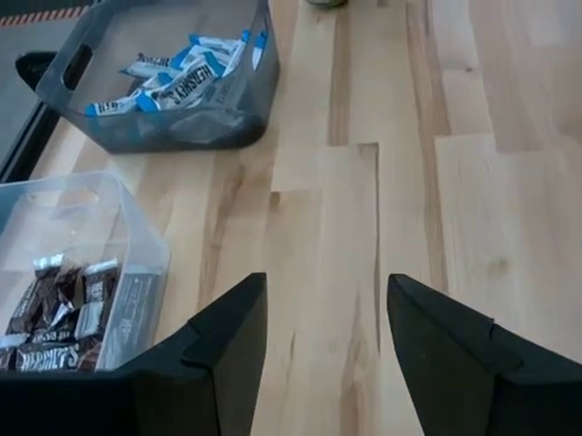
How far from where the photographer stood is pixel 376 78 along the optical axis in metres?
0.360

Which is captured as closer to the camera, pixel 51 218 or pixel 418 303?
pixel 418 303

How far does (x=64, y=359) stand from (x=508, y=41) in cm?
42.9

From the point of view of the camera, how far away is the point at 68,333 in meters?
0.275

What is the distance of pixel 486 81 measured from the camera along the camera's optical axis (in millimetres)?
327

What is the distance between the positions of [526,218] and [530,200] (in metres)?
0.015

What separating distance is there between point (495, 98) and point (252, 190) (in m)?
0.211

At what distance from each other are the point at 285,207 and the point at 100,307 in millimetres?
155

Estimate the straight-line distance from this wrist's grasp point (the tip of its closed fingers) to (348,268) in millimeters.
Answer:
169

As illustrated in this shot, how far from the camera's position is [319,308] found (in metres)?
0.265

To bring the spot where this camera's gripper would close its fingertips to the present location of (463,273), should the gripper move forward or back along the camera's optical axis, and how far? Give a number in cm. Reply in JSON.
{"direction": "forward", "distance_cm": 14.4}

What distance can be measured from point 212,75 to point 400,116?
182 millimetres

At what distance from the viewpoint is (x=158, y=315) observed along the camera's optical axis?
0.961 feet

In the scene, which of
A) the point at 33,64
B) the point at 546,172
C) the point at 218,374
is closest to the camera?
the point at 218,374

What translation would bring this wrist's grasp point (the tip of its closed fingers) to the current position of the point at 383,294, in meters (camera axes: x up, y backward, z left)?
(-0.031, -0.150, -0.051)

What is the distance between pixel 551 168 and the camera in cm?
27.4

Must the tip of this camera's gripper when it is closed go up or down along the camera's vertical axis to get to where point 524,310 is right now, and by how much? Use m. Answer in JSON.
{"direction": "down", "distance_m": 0.036}

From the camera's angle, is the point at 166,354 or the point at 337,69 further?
the point at 337,69

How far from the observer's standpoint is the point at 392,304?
3.95 inches

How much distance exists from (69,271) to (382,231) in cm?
24.8

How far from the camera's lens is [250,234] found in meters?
0.309

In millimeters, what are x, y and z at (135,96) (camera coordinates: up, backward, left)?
(116, -376, 149)

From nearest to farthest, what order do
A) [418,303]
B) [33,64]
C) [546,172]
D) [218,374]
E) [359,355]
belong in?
[218,374] → [418,303] → [359,355] → [546,172] → [33,64]

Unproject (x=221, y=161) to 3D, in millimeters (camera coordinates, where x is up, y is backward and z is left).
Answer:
(51, -356, 63)

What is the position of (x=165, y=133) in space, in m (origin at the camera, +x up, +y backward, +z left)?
(0.077, -0.358, 0.114)

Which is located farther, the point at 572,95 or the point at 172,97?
the point at 172,97

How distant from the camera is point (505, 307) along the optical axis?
237 millimetres
